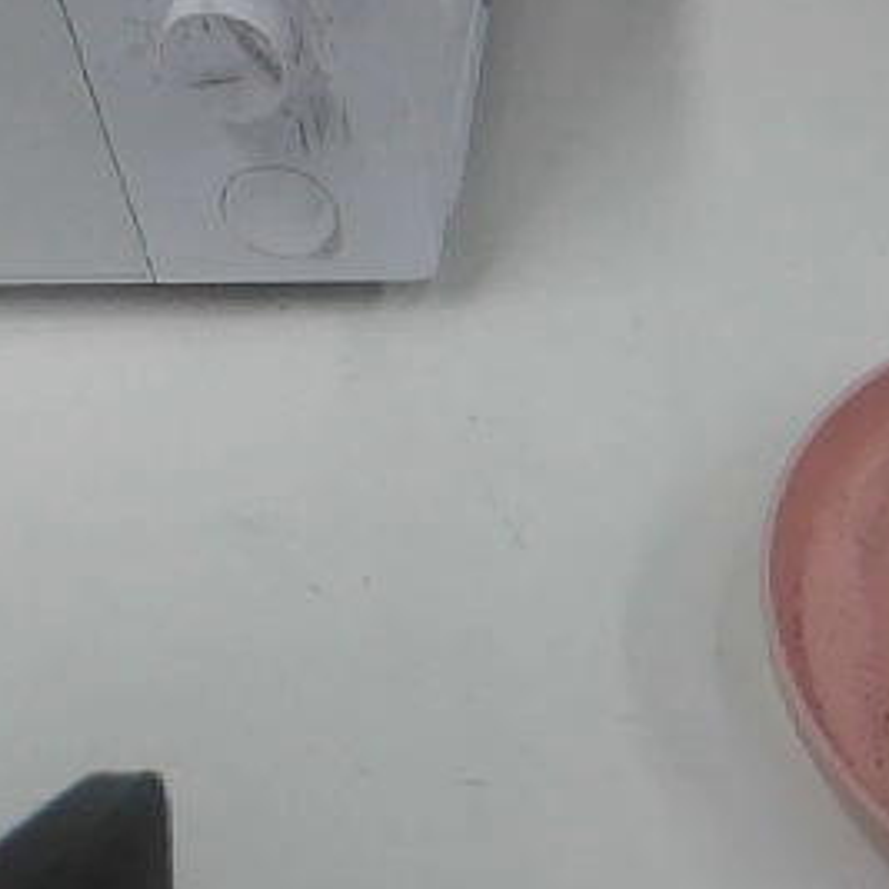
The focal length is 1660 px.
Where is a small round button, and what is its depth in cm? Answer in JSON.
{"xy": [278, 208], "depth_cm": 51.8}
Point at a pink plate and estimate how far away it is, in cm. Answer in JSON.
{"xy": [877, 491], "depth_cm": 47.7}
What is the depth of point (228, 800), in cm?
42.9
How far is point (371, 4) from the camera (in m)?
0.463
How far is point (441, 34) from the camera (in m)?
0.541
